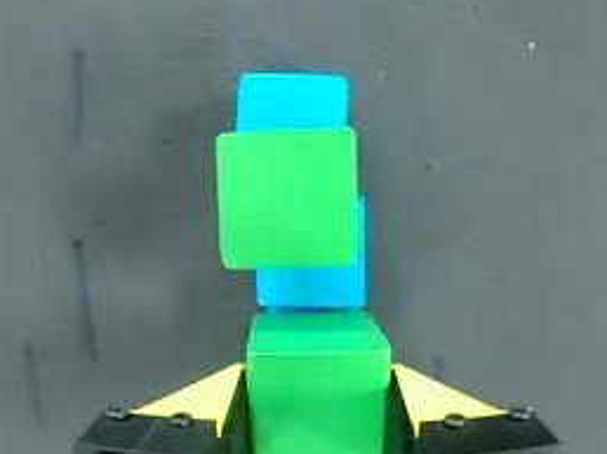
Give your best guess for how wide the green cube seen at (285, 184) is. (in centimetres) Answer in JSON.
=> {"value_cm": 2.9}
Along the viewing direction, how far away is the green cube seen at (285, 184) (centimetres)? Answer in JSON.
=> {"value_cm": 10.4}
